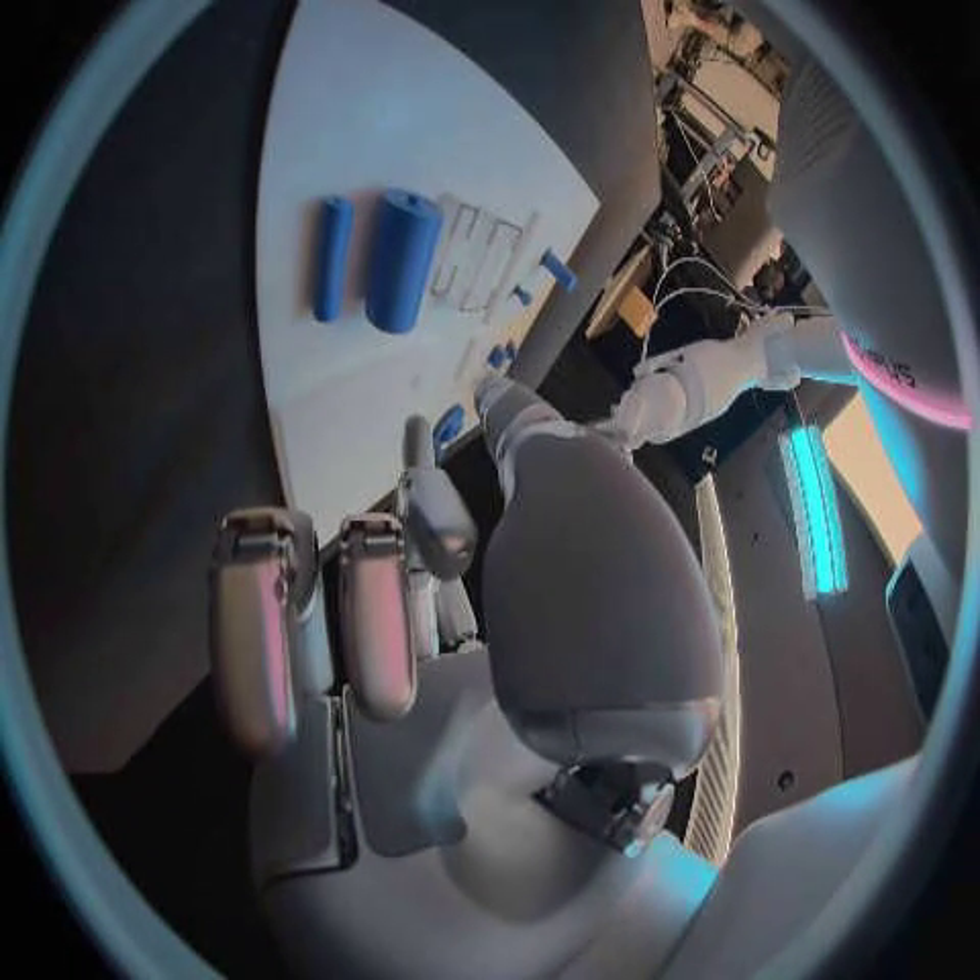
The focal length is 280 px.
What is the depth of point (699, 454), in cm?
248.8
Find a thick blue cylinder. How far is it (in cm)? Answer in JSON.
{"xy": [407, 233], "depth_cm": 10.6}
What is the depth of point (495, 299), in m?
0.258
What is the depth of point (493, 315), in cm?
28.0
